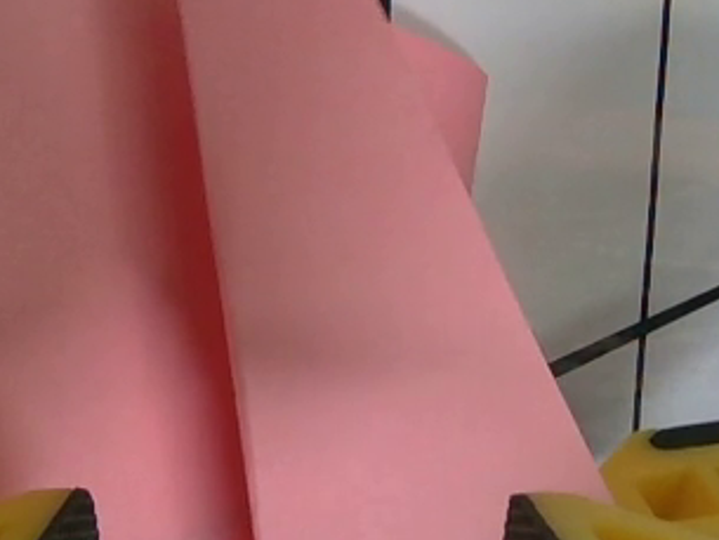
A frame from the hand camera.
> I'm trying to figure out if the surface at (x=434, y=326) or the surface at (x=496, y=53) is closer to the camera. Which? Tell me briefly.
The surface at (x=434, y=326) sits closer.
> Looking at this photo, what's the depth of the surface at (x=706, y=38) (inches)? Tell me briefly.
Roughly 9.0 in from the viewpoint.
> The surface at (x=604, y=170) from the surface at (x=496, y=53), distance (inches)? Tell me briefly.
About 1.9 in.
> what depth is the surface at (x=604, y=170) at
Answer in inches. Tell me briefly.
I'd say 7.8 in.
